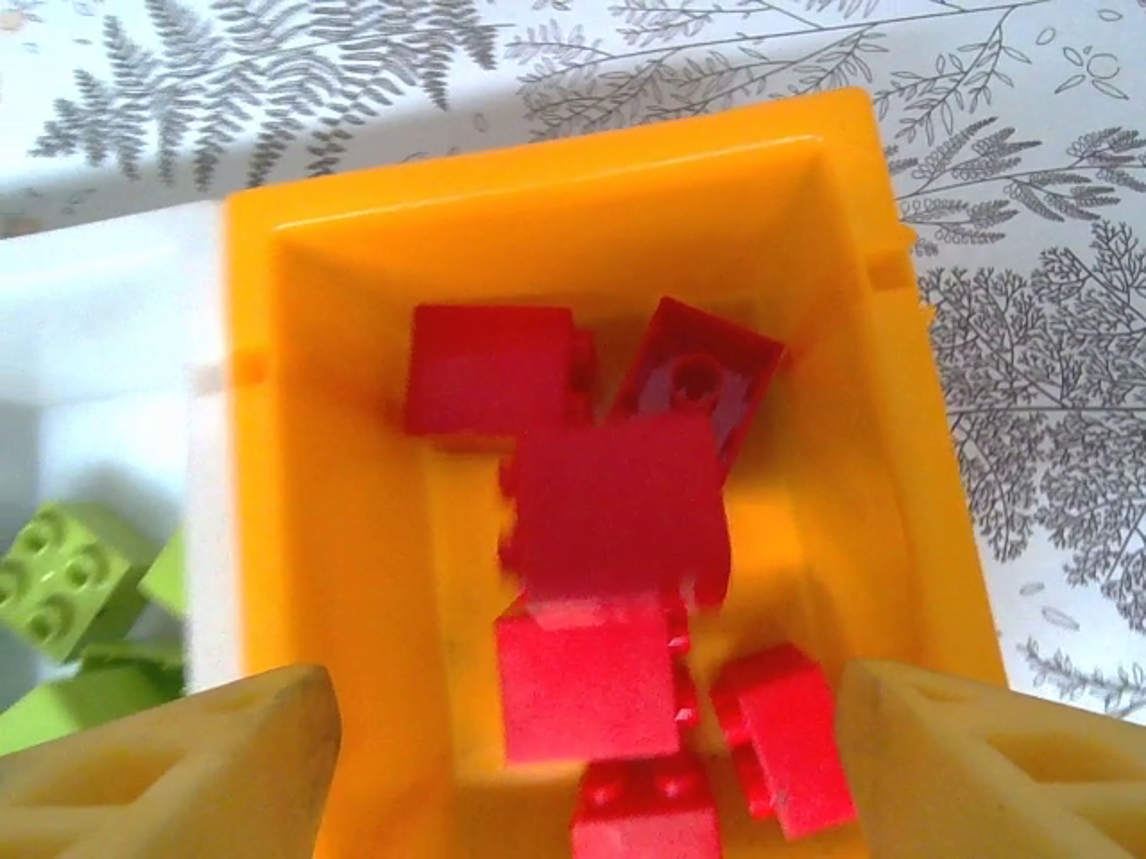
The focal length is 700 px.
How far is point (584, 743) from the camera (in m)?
0.148
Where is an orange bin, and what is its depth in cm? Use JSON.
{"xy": [754, 213], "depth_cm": 13.9}
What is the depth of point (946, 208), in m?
0.195
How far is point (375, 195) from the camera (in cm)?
12.6
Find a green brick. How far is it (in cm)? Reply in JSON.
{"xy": [74, 568], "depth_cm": 18.1}
